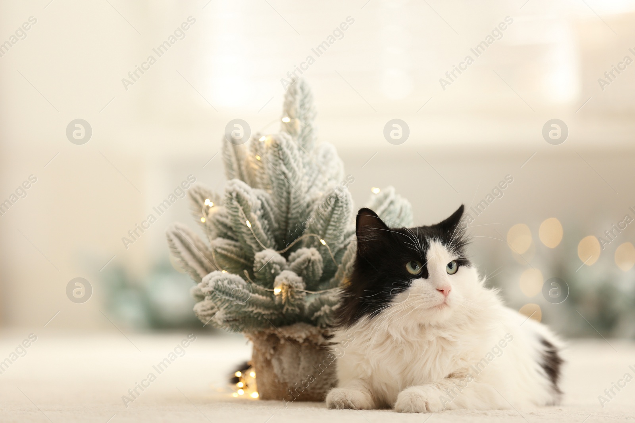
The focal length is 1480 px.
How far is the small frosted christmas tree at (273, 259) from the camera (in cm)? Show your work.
Edges: (228, 133), (327, 392)
Real size ≈ 31.0 cm
Apparent size = √((327 − 228)² + (392 − 133)²) = 277 px
Distance from the camera = focal length × real size ÷ apparent size = 1480 × 31.0 ÷ 277 = 165.6 cm
